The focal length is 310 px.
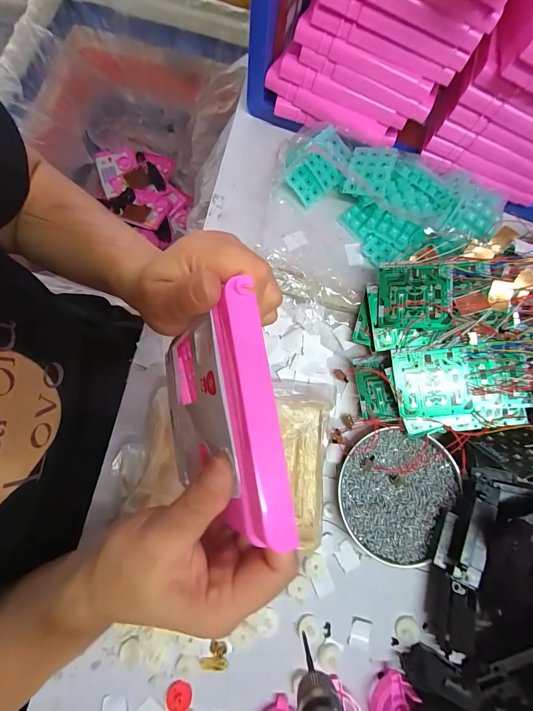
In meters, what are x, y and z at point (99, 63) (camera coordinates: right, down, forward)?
(-0.510, -0.891, 0.946)

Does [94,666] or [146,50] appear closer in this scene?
[94,666]

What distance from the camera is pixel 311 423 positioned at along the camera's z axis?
1.078 ft

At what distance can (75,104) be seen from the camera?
0.864 m

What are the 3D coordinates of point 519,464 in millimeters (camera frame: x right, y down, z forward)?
(232, 100, 285)

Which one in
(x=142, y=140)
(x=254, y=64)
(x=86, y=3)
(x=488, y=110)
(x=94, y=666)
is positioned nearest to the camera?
(x=94, y=666)

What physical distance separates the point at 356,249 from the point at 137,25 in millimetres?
1003

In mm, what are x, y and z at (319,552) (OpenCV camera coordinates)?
(56, 208, 328)

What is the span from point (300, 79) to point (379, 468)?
46.1 centimetres

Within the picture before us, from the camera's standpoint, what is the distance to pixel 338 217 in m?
0.405

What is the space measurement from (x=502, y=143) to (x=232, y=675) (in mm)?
638

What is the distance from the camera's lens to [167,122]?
42.72 inches

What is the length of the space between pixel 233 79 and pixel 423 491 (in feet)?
3.189

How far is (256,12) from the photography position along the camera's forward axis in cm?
33.6

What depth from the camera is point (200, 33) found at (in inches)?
32.73

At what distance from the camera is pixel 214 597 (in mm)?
152

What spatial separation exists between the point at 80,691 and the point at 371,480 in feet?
1.130

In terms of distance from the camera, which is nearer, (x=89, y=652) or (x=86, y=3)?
(x=89, y=652)

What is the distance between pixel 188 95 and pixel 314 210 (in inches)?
36.13

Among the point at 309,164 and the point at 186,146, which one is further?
the point at 186,146

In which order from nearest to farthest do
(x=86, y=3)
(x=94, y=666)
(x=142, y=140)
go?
(x=94, y=666) → (x=86, y=3) → (x=142, y=140)

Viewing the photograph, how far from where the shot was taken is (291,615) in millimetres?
318

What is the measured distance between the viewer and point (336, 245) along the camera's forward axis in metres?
0.398
